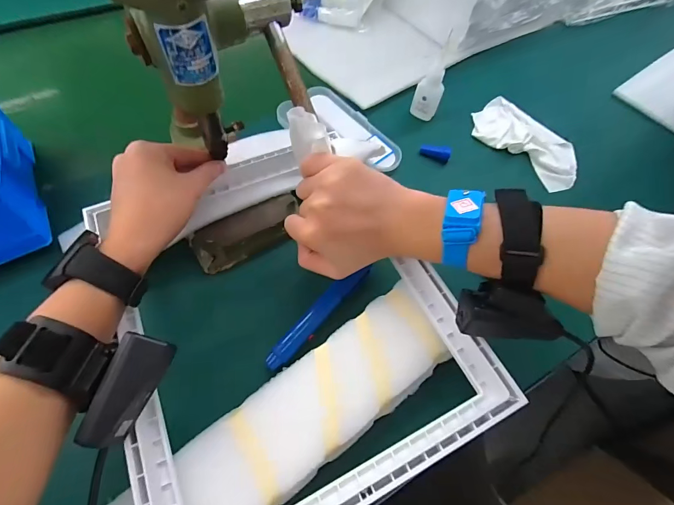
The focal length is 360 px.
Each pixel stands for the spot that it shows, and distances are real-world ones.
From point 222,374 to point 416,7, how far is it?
24.68 inches

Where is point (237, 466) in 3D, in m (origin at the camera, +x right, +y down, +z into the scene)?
(-0.075, 0.161, 0.275)

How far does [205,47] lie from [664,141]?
0.59 meters

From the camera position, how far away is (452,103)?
531 millimetres

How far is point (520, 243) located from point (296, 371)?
203 millimetres

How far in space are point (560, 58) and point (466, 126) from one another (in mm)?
263

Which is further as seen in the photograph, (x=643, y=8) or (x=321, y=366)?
(x=643, y=8)

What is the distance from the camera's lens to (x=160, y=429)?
0.27 meters

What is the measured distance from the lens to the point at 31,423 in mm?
206

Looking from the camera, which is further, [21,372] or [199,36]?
[199,36]

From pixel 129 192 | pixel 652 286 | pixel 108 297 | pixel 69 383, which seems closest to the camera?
pixel 652 286

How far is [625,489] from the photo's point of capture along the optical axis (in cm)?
76.2

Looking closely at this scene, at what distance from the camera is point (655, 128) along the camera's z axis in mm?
500

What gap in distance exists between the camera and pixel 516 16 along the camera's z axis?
56.4cm

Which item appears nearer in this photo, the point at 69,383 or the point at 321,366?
the point at 69,383

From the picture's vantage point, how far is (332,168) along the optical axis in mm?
286

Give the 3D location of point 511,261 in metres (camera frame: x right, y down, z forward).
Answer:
(0.126, 0.006, 0.262)

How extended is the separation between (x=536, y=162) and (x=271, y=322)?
406mm

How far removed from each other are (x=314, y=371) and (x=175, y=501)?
0.423 feet

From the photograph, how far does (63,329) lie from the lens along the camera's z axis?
225mm

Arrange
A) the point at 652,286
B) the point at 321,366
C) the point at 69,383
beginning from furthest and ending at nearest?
1. the point at 321,366
2. the point at 69,383
3. the point at 652,286

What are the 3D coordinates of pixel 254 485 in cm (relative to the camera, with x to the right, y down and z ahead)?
(-6.1, 17.1, 26.9)

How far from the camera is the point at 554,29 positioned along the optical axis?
0.65m
